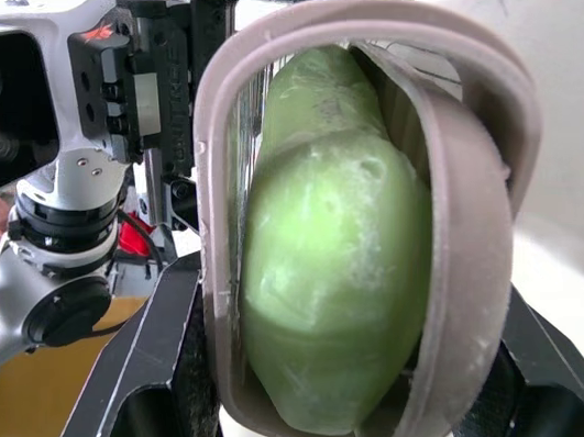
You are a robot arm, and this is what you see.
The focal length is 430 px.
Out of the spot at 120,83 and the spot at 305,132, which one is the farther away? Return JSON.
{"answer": "spot at 120,83"}
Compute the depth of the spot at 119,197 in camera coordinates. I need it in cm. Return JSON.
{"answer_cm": 27.3}
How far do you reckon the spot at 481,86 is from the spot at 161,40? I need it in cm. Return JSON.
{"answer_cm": 9.5}
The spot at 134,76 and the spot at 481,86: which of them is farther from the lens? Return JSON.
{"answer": "spot at 134,76"}
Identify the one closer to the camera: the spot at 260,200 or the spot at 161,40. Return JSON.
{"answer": "spot at 260,200"}
